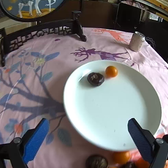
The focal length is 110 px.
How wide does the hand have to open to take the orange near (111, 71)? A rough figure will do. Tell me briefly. Approximately 0.04 m.
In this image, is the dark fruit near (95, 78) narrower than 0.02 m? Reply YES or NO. NO
